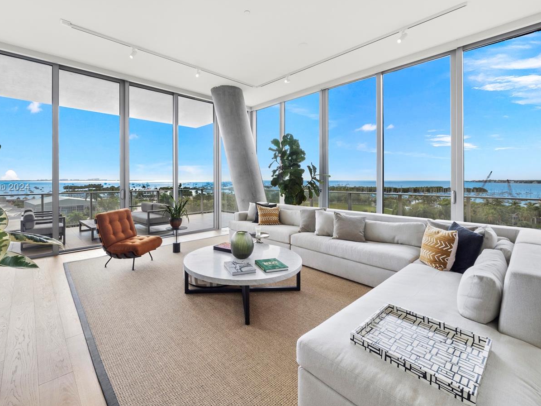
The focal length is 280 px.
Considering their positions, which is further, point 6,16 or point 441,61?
point 441,61

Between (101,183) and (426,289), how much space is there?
4.90 m

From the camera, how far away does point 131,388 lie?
164cm

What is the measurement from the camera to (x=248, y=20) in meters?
3.18

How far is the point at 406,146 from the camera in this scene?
4.68 m

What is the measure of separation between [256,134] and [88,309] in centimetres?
532

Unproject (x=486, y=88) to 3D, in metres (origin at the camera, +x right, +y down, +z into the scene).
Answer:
(2.91, -1.58, 4.00)

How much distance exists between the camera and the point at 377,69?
4.74m

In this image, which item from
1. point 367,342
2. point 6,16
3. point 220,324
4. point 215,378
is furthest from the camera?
point 6,16

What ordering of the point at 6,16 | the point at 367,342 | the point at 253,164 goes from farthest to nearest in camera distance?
1. the point at 253,164
2. the point at 6,16
3. the point at 367,342

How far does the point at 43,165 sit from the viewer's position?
400cm

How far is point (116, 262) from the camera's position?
12.6 ft

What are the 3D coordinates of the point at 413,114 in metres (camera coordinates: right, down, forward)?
(2.26, -1.43, 4.61)

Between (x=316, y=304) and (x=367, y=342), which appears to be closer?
(x=367, y=342)

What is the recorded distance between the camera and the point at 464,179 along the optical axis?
13.6 ft

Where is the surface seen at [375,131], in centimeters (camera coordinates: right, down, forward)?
(177, -125, 490)

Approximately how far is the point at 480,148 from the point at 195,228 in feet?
17.0

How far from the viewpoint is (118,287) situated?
3013 mm

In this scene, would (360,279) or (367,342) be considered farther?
(360,279)

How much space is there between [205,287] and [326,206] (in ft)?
11.0

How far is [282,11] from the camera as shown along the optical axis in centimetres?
306

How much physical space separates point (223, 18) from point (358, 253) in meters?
3.15

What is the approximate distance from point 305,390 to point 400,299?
0.93 metres
